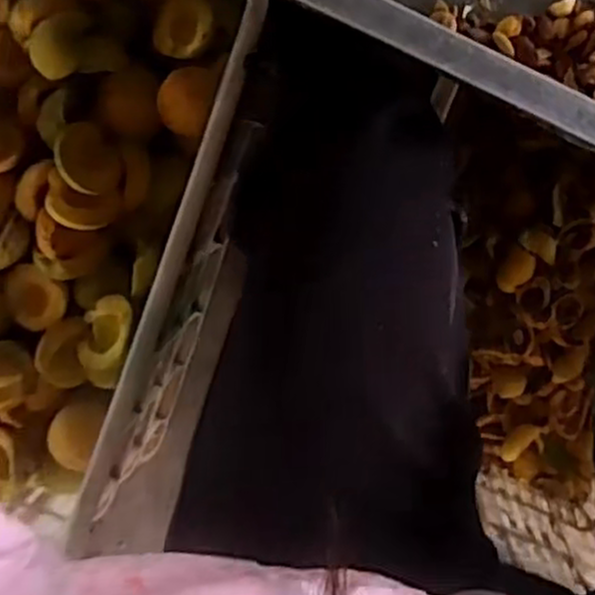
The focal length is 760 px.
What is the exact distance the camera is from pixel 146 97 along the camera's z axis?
25.79 inches

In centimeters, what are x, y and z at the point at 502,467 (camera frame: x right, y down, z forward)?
(22.0, 17.2, 83.8)

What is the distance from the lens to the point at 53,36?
2.003ft

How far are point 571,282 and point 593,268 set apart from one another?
2.6cm

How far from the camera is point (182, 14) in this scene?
62.1 centimetres

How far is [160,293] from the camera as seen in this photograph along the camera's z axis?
1.951 ft

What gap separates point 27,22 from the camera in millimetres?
608

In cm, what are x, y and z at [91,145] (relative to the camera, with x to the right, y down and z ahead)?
(-16.0, -12.3, 60.7)

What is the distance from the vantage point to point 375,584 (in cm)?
33.0

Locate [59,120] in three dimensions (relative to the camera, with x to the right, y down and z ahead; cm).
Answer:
(-19.2, -14.8, 62.7)

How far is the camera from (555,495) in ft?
2.728

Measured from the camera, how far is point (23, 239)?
65.3 centimetres

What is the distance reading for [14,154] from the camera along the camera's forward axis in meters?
0.648
